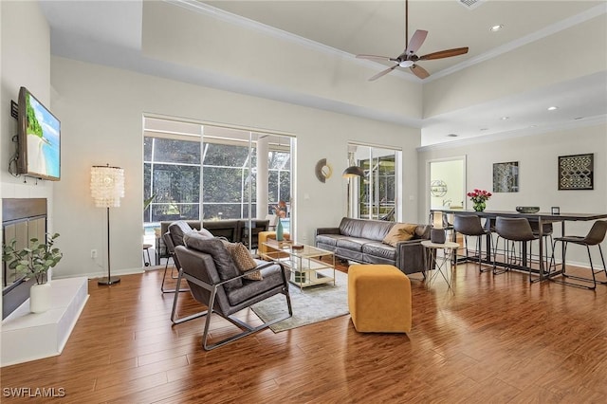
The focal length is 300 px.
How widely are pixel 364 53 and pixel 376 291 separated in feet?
16.6

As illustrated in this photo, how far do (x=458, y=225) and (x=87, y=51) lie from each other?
21.1ft

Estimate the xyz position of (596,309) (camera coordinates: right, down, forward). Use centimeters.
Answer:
(333, 122, 338)

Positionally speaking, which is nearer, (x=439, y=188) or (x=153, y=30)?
(x=153, y=30)

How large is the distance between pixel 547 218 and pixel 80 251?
23.0 feet

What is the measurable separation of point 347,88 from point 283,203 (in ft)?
9.01

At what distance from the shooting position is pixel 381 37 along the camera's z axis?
5.33 m

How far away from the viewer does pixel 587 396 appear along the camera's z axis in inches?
74.9

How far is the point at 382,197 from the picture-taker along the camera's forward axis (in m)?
8.35

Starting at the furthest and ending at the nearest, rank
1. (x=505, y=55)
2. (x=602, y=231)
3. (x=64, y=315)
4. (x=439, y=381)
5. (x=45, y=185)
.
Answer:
(x=505, y=55), (x=602, y=231), (x=45, y=185), (x=64, y=315), (x=439, y=381)

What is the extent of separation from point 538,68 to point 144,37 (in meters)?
6.21

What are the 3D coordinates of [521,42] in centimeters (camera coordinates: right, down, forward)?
(380, -279, 519)

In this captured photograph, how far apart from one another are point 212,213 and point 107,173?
1949mm

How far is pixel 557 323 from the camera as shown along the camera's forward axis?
2.99m

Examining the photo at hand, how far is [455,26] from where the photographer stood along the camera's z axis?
492 cm

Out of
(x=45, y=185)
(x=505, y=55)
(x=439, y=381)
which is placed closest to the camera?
(x=439, y=381)

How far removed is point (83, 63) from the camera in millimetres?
4426

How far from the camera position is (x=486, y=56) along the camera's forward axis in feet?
18.7

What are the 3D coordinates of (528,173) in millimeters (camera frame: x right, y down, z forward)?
(5115, -657, 6746)

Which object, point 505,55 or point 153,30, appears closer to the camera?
point 153,30

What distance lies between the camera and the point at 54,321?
7.89ft

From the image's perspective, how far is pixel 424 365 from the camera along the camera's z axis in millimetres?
2242

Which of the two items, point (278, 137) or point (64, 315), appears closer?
point (64, 315)
